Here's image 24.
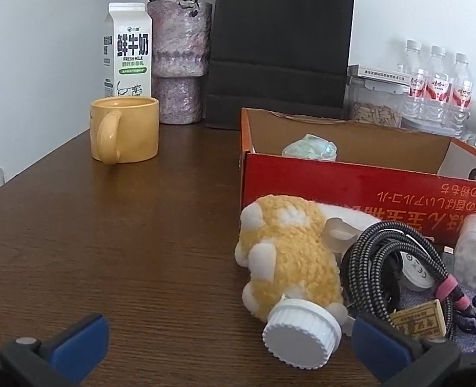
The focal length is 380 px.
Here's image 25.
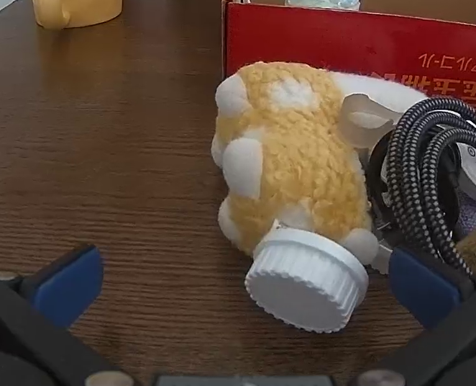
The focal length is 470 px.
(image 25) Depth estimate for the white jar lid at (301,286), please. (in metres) ~0.140 metres
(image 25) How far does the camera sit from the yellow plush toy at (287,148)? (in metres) ~0.163 metres
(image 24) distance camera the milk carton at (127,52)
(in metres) ~0.617 metres
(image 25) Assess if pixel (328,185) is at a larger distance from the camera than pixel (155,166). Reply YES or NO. NO
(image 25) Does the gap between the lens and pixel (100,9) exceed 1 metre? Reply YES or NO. NO
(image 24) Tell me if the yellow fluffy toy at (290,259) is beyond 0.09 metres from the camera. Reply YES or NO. YES
